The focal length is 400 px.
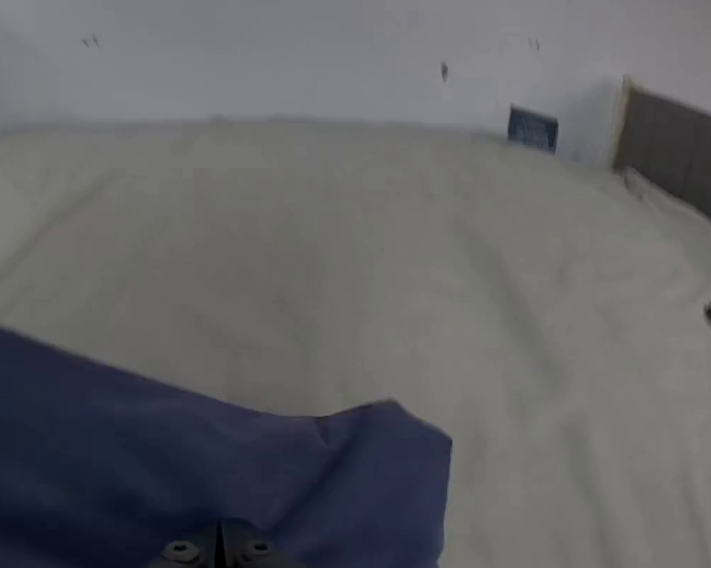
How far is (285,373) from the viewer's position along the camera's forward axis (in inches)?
7.19

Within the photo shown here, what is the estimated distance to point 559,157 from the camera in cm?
91.4

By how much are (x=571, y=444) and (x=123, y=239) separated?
317mm

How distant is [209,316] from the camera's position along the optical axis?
0.21 m

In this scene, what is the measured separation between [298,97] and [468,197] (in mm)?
768

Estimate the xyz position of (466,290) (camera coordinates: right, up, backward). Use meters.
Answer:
(0.077, -0.003, -0.276)

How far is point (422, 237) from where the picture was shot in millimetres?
333

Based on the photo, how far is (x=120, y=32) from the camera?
0.85 meters

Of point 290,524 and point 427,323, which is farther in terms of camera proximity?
point 427,323

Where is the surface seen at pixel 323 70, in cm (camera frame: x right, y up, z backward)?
(-5.0, 57.9, -101.0)

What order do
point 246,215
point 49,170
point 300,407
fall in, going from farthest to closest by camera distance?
point 49,170 > point 246,215 > point 300,407

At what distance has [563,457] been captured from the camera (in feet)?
0.57

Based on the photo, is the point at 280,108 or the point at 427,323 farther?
the point at 280,108

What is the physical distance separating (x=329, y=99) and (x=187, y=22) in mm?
434

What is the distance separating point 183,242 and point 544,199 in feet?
1.51

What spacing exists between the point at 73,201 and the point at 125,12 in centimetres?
90.8

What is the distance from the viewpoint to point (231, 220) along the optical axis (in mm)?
309

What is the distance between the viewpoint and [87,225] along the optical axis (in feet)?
0.90

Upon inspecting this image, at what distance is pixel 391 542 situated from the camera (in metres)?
0.12

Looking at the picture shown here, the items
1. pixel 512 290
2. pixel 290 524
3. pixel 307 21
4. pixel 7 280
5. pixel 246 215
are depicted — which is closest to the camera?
pixel 290 524

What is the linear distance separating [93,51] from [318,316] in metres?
1.16

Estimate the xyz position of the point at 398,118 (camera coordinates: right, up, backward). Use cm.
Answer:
(12.8, 41.4, -98.0)

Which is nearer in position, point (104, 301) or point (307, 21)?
point (104, 301)
